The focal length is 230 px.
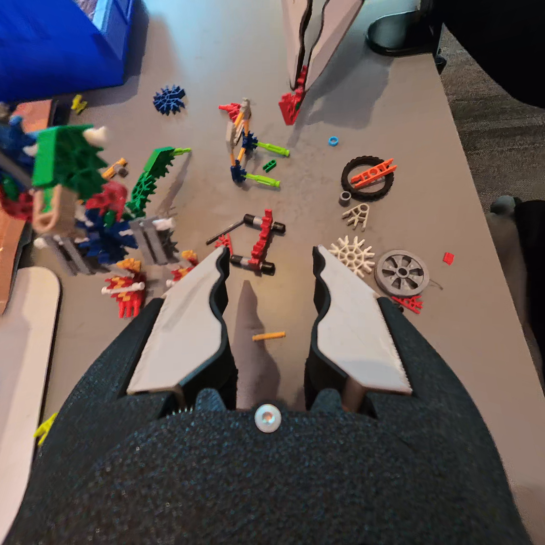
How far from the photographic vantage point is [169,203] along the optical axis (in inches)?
8.78

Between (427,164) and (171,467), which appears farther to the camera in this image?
(427,164)

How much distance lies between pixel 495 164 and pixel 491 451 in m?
1.42

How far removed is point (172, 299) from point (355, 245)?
0.15 metres

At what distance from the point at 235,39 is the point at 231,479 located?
1.327 feet

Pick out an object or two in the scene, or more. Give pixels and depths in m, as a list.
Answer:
- grey wheel [401, 272]: 0.186 m
- blue box [59, 44]: 0.228 m
- short orange rod [268, 336]: 0.177 m
- grey table [413, 141]: 0.220 m
- white snowflake connector [350, 256]: 0.194 m

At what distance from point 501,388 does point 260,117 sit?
1.022 ft

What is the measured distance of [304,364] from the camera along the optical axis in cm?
17.3

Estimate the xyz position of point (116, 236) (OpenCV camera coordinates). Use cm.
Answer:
(-9.5, -2.2, 14.0)

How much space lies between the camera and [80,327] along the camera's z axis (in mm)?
196

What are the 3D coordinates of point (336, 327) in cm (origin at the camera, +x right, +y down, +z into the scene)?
(2.2, 1.9, 7.9)

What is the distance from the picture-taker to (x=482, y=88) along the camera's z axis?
1120mm

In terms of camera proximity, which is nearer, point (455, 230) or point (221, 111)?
point (455, 230)

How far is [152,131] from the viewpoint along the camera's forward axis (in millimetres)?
250

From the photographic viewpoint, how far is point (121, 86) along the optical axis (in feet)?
0.90

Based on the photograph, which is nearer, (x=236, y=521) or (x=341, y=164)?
(x=236, y=521)

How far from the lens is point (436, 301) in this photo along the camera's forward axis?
0.584 feet

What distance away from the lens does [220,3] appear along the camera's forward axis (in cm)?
30.3
